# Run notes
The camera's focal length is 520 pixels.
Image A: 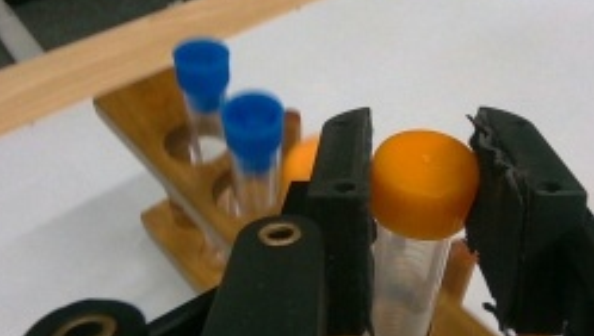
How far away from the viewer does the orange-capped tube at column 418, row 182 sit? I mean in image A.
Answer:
8.3 centimetres
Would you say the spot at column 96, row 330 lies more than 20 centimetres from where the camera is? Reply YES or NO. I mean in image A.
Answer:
NO
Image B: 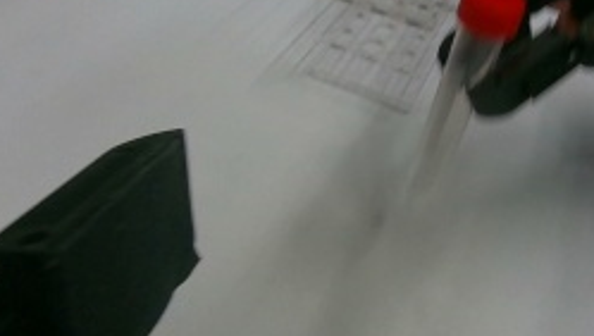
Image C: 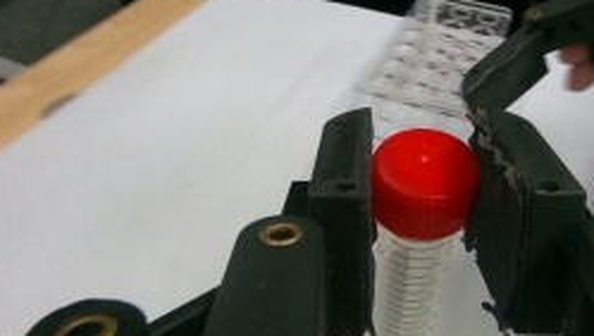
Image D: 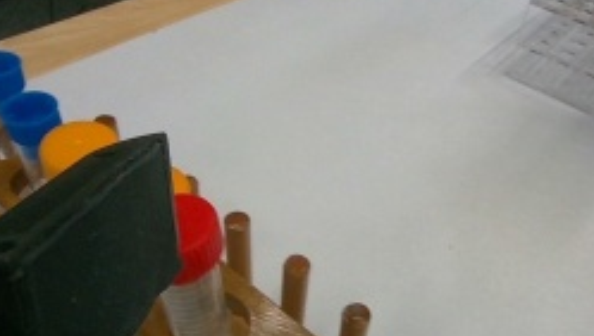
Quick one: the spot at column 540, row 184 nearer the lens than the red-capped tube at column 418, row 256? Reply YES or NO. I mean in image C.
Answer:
YES
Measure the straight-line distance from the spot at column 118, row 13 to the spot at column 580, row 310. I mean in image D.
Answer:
46.1 centimetres
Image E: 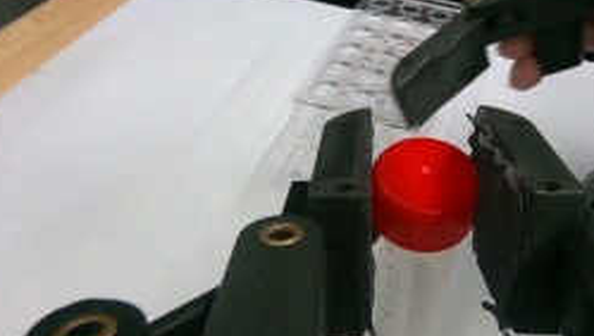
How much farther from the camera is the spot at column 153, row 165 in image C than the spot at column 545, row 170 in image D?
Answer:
6.8 centimetres
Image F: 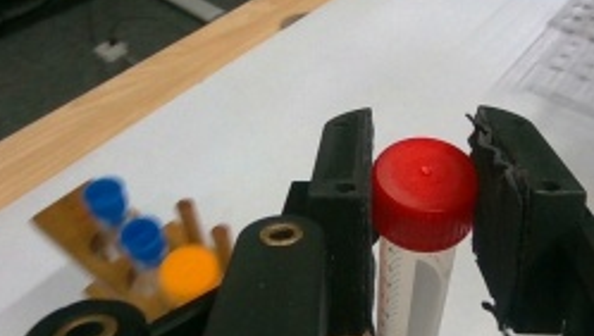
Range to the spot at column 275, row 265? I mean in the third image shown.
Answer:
6.7 centimetres
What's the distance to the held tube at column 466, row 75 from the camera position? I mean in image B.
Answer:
18.4 centimetres
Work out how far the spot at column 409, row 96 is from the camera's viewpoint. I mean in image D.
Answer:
39.5 centimetres
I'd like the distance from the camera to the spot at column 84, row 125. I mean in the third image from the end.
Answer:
16.4 centimetres
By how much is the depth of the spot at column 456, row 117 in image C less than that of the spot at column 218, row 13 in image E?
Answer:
20.0 centimetres
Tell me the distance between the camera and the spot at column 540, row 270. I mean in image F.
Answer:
7.3 centimetres
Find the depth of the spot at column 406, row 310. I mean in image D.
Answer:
26.2 centimetres
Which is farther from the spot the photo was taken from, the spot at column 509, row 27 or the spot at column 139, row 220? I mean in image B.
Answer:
The spot at column 509, row 27
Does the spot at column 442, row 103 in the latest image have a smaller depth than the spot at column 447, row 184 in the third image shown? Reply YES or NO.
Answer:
NO
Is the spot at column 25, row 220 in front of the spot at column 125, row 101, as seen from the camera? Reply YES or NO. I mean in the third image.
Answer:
YES
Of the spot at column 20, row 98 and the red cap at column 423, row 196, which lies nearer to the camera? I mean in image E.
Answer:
The red cap at column 423, row 196
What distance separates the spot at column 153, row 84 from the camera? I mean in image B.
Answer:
36.2 centimetres
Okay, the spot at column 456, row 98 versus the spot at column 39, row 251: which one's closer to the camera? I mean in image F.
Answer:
The spot at column 39, row 251
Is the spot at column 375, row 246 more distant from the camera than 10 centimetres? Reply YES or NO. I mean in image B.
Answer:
YES
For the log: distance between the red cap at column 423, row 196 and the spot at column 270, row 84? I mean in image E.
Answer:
36.6 centimetres
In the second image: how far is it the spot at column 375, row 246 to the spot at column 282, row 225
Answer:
5.2 centimetres
